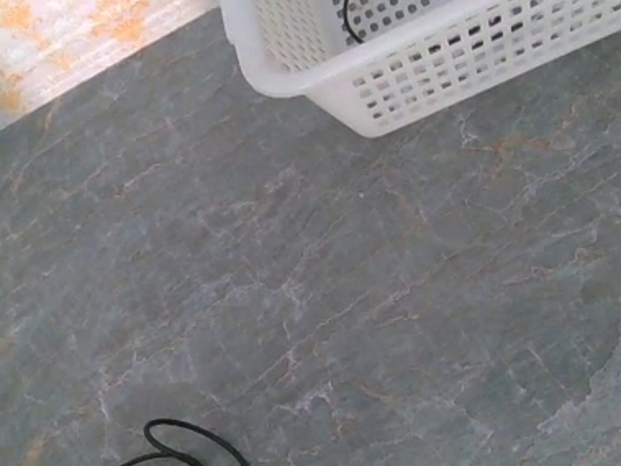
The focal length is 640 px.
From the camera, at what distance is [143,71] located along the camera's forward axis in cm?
56.7

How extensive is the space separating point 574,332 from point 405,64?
159 millimetres

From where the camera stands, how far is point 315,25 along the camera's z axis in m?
0.463

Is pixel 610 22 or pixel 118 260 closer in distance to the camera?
pixel 610 22

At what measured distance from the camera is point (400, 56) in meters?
0.333

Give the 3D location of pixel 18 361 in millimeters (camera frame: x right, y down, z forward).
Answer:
(-218, 96, 461)

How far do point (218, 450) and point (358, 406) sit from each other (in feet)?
0.285

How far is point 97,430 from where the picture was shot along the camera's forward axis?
0.403 metres

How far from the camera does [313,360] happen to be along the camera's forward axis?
36.6 centimetres

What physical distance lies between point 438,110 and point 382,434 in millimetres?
204

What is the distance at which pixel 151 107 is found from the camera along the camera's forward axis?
538mm

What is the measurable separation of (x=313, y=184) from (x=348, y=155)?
3.0 cm

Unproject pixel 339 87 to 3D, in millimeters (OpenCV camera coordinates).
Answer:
(15, -76, 341)

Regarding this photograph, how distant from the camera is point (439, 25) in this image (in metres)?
0.303

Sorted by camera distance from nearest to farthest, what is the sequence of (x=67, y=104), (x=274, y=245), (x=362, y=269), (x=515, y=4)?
(x=515, y=4), (x=362, y=269), (x=274, y=245), (x=67, y=104)

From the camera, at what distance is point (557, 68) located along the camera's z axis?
1.289ft

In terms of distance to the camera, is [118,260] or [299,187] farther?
[118,260]

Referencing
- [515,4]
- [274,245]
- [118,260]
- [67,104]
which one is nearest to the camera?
[515,4]

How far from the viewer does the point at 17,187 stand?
1.853ft

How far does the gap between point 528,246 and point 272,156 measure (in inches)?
7.39

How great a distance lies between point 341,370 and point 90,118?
0.349m

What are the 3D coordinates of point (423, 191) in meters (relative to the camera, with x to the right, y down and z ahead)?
(0.067, -0.025, 0.390)

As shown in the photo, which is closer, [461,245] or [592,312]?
[592,312]
